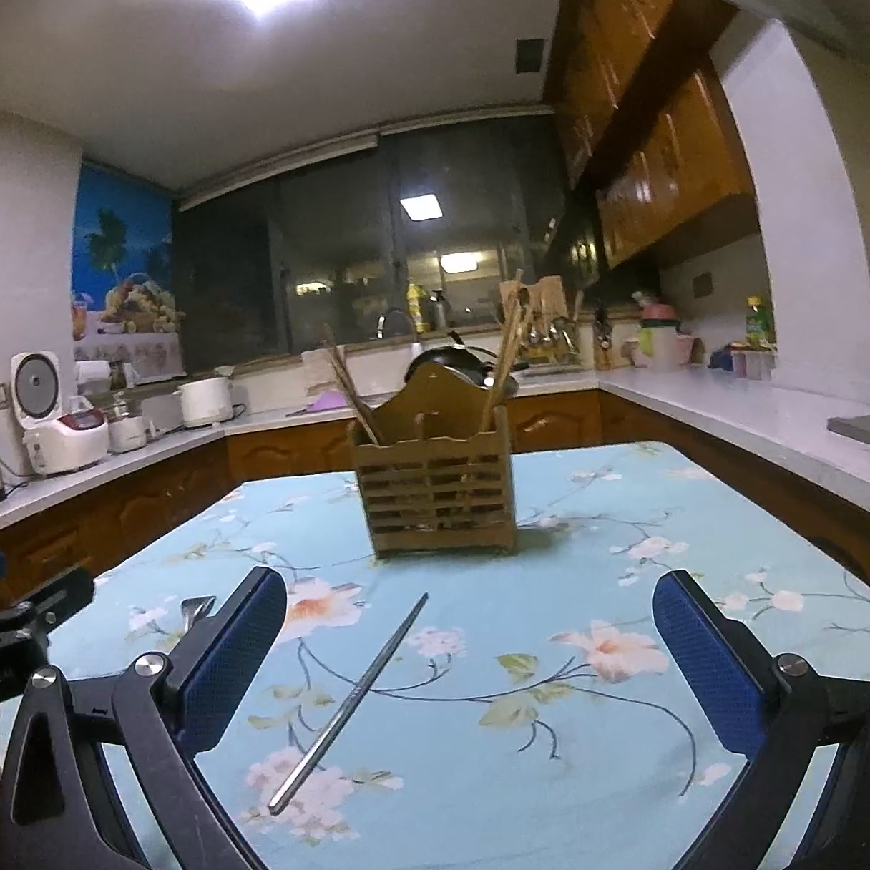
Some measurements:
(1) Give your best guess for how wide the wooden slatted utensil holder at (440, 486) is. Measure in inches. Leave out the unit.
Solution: 5.9
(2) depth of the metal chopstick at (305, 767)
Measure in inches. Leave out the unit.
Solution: 6.8
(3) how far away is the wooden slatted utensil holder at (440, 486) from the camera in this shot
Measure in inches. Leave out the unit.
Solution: 16.1
